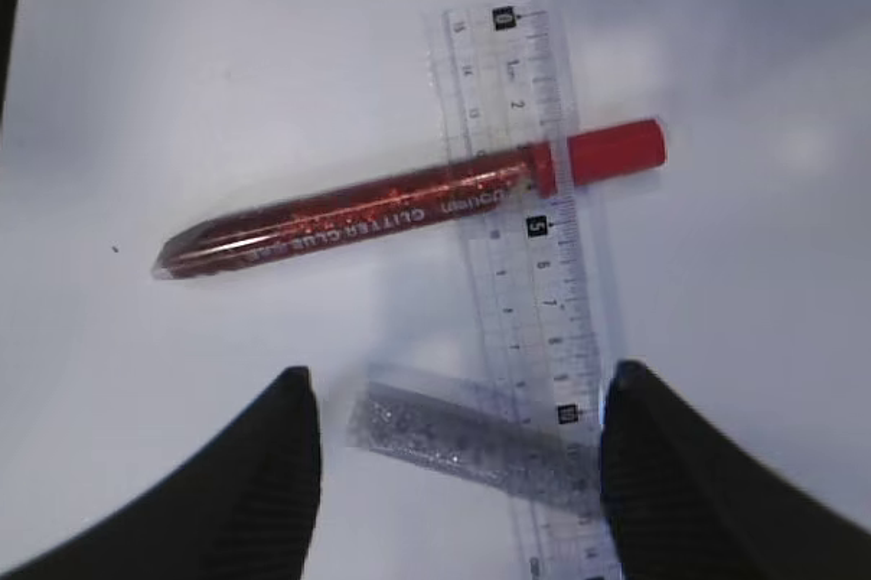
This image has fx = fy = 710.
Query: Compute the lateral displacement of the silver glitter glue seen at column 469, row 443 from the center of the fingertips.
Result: right by 0.4 cm
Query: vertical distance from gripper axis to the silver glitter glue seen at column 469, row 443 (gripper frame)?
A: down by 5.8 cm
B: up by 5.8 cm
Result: A
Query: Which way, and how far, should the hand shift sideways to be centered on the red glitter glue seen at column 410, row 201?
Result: left by 1.1 cm
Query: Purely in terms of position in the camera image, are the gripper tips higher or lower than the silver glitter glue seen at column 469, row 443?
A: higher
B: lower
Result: A
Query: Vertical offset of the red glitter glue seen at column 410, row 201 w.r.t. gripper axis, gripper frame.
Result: up by 0.7 cm
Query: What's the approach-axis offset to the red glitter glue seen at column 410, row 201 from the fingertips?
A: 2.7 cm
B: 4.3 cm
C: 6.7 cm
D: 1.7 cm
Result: C
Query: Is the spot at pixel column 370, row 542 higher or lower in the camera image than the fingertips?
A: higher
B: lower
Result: B
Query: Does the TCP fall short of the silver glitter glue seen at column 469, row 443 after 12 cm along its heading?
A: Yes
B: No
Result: B
